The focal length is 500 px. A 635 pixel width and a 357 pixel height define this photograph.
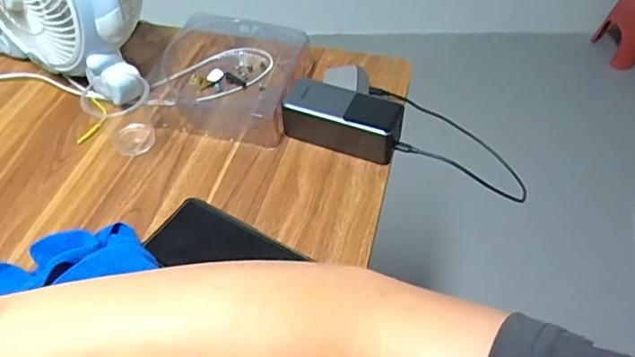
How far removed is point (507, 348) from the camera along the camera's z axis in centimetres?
19.6

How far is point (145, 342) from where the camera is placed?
0.190 metres

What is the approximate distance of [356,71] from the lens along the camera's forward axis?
0.626 m

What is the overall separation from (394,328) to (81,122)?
0.537 meters

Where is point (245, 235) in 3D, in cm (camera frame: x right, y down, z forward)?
(-7.1, 5.6, 49.0)

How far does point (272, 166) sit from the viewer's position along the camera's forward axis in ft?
1.851

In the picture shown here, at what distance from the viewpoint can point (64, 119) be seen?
620mm

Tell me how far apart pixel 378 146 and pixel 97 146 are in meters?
0.324

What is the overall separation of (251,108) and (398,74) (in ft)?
0.678

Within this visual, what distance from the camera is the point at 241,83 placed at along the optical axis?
652 mm

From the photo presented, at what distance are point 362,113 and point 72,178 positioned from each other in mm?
330

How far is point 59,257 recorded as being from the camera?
431 mm

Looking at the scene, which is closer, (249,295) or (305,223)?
(249,295)

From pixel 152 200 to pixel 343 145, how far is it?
0.218 meters

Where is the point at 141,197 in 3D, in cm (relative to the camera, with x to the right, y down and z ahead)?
(-18.7, 2.0, 53.0)

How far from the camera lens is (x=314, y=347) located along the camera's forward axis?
199 mm

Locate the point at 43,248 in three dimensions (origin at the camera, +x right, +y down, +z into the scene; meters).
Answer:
(-0.253, 0.065, 0.463)

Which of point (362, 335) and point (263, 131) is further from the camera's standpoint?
point (263, 131)

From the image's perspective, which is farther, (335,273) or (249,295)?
(335,273)

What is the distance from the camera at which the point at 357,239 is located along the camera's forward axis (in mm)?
496

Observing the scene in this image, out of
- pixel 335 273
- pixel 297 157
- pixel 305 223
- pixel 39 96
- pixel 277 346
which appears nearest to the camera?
pixel 277 346

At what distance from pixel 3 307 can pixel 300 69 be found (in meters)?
0.518

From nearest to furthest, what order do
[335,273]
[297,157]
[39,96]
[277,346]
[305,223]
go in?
[277,346], [335,273], [305,223], [297,157], [39,96]
